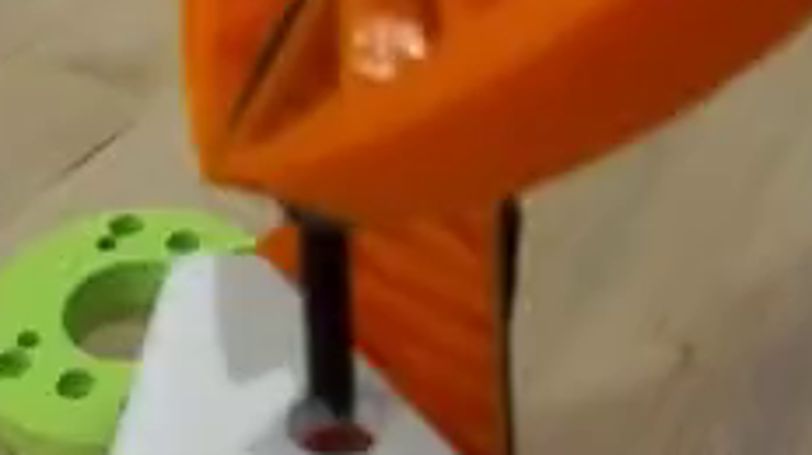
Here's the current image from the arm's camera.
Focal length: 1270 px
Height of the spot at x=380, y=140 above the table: 22.8 cm
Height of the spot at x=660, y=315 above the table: 0.0 cm
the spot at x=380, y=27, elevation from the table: 23.0 cm
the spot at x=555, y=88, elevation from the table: 23.5 cm
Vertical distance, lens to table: 28.7 cm
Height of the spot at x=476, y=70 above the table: 23.6 cm
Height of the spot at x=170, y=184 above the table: 0.0 cm
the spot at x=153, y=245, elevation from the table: 2.1 cm
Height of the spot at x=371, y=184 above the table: 22.2 cm
